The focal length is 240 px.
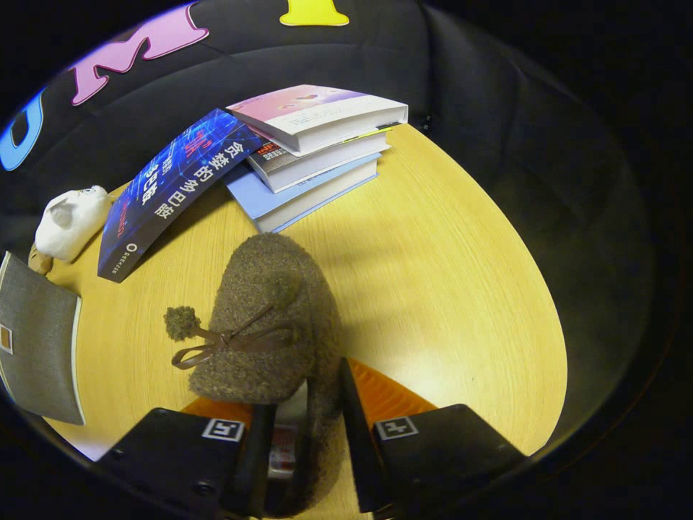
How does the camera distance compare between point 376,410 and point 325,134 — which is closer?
point 376,410

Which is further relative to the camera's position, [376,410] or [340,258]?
[340,258]

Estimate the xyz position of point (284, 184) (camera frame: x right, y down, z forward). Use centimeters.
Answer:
(-5.7, -8.4, 21.1)

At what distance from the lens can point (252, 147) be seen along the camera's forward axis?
20.2cm

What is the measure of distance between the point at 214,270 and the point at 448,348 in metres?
0.23

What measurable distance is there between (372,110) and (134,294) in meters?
0.36

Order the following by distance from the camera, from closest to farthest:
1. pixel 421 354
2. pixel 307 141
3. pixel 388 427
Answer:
1. pixel 388 427
2. pixel 421 354
3. pixel 307 141

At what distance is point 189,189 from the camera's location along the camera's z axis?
19.4cm

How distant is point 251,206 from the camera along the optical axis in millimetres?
209

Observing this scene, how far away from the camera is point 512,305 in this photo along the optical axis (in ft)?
0.59

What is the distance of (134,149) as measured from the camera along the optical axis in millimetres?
330

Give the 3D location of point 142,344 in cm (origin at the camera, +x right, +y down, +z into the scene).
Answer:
(-20.7, 10.0, 16.2)

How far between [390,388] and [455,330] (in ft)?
0.32

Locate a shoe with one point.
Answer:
(269, 325)

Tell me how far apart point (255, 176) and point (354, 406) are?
0.26 metres

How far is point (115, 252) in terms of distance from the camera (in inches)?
6.88

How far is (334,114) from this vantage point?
19.4cm

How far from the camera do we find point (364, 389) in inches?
3.94
